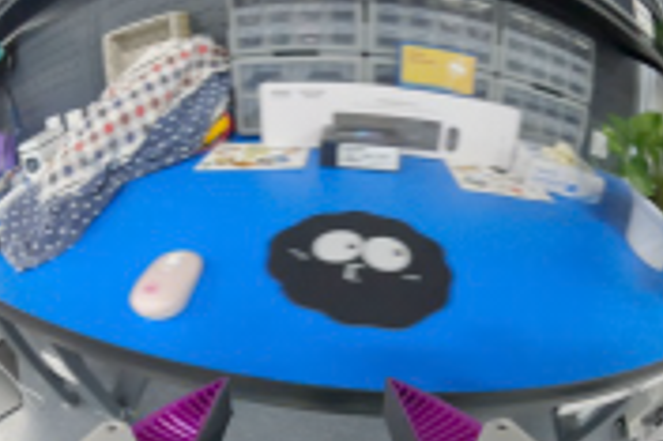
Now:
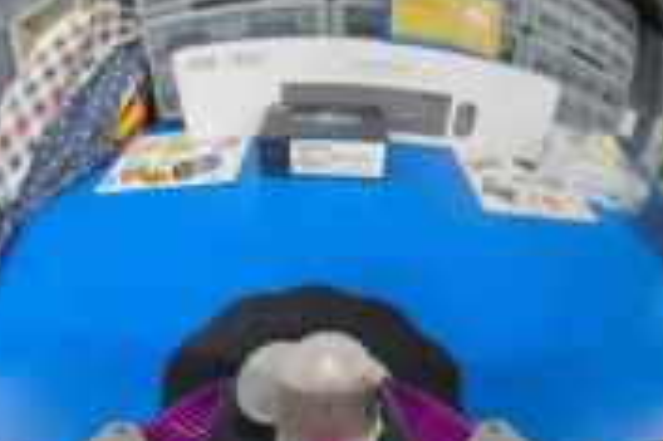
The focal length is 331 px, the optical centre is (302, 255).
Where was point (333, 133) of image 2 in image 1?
[366, 141]
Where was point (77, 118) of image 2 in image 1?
[182, 117]
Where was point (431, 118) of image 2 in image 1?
[428, 138]
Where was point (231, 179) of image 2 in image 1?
[298, 166]
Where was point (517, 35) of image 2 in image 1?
[489, 79]
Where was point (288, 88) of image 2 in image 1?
[337, 115]
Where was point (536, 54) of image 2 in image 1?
[505, 91]
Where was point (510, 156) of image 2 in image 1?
[486, 164]
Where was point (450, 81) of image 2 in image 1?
[440, 112]
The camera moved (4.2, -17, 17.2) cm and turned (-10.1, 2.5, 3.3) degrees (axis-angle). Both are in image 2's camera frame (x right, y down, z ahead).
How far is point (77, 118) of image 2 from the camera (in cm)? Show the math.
Same point in image 1: (182, 117)
Lens distortion: too large to triangulate
Depth by eye ≈ 36.9 cm
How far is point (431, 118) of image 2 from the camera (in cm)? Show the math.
Same point in image 1: (428, 138)
Lens distortion: too large to triangulate
Depth by eye ≈ 39.2 cm
